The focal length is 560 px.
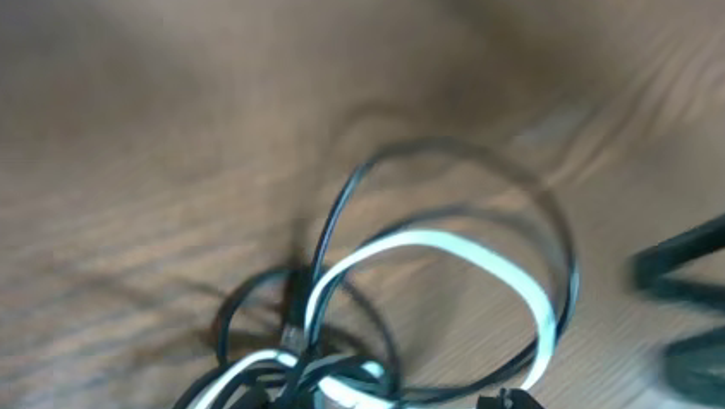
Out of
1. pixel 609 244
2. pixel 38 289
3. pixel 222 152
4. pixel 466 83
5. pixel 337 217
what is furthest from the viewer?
pixel 609 244

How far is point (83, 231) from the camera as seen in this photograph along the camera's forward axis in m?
0.25

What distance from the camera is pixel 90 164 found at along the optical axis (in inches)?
10.18

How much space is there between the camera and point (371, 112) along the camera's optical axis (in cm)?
33.5

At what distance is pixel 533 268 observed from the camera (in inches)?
14.52

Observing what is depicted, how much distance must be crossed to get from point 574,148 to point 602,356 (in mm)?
152

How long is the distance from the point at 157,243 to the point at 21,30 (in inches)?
4.40

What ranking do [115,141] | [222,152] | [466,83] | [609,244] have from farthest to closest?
1. [609,244]
2. [466,83]
3. [222,152]
4. [115,141]

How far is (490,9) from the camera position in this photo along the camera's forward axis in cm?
39.8

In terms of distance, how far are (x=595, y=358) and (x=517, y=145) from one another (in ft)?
0.52

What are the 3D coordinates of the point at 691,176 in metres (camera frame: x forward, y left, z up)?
(0.474, -0.287, 0.025)

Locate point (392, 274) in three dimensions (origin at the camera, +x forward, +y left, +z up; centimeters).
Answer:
(31.8, -1.7, -4.0)

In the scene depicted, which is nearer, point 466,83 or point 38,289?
point 38,289

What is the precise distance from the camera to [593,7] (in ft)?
1.50

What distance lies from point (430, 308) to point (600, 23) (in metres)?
0.29

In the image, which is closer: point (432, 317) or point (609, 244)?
point (432, 317)

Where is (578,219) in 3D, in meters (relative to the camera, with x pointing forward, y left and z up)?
(0.397, -0.156, -0.011)

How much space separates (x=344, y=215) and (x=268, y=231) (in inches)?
1.76

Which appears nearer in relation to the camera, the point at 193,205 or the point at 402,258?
the point at 193,205

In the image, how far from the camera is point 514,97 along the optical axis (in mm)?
392

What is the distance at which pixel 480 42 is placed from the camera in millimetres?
388

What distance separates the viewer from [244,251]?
283mm

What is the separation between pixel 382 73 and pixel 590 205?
7.34 inches
